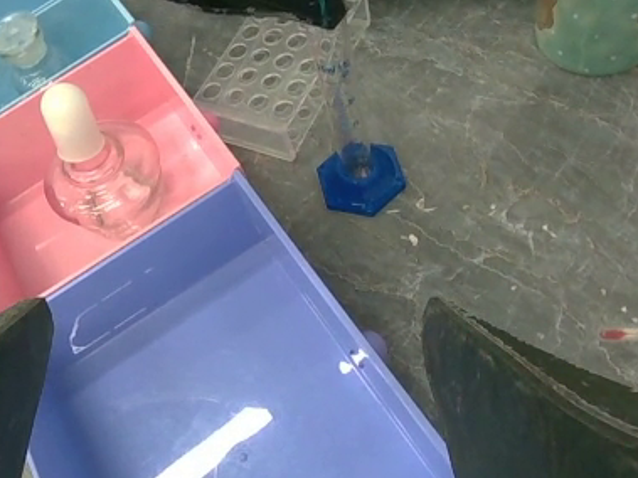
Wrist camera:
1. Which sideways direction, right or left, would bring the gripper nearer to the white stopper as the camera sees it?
left
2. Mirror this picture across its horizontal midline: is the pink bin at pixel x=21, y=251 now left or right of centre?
left
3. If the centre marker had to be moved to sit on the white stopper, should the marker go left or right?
left
